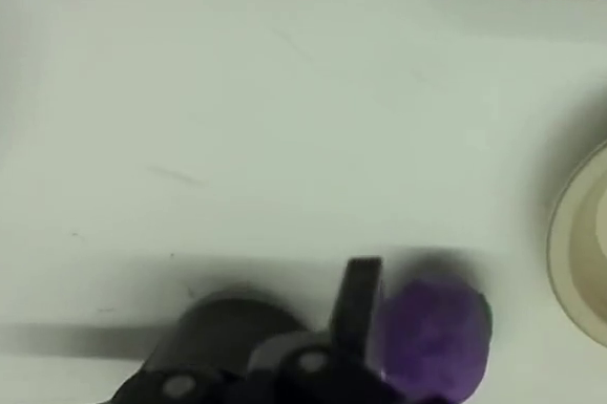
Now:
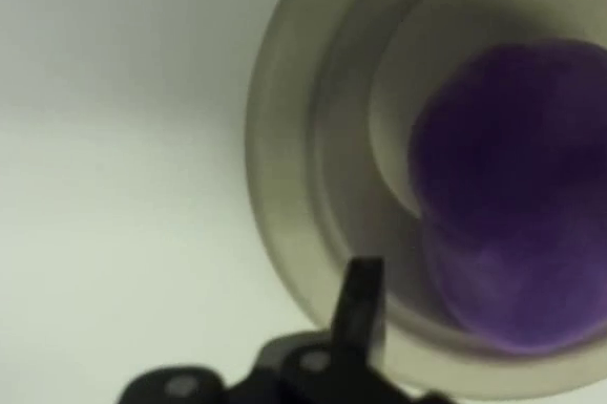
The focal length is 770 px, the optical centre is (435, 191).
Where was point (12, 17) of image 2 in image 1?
[449, 171]
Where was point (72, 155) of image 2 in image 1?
[463, 227]
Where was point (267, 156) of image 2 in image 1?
[554, 241]
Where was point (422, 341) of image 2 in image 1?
out of view
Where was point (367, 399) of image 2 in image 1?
on the gripper
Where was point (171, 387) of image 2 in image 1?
on the gripper
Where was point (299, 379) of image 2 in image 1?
on the gripper
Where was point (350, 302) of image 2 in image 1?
on the gripper
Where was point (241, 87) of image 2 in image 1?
[538, 202]
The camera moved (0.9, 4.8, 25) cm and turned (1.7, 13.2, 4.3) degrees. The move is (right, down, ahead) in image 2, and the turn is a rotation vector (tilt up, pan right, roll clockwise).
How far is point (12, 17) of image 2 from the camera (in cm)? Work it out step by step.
In image 1: (449, 171)
Lens distortion: small
Corrected for the turn = (449, 171) rotated by (-1.7, -13.2, -4.3) degrees = (269, 200)
Parallax in x = 269 - 12 = 257 px
Pixels from centre = 269 - 435 = -166 px
Depth = (focal length * move right - pixels from centre * move ahead) / parallax = (770 * 0.9 - (-166) * 25) / 257 = (693 - (-4150)) / 257 = 4843 / 257 = 18.8 cm
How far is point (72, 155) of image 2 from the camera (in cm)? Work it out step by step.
In image 1: (463, 227)
Lens distortion: small
Corrected for the turn = (463, 227) rotated by (-1.7, -13.2, -4.3) degrees = (287, 255)
Parallax in x = 287 - 72 = 215 px
Pixels from centre = 287 - 435 = -148 px
Depth = (focal length * move right - pixels from centre * move ahead) / parallax = (770 * 0.9 - (-148) * 25) / 215 = (693 - (-3700)) / 215 = 4393 / 215 = 20.4 cm
